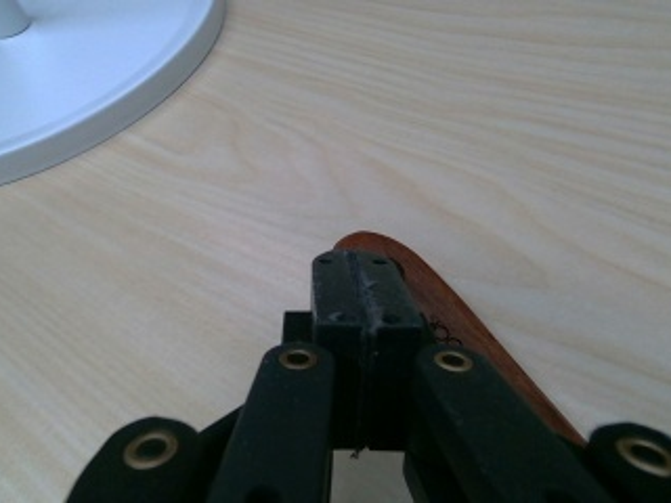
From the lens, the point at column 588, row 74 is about 174 millimetres away.
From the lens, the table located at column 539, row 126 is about 160 millimetres away.
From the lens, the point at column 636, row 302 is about 120 millimetres away.
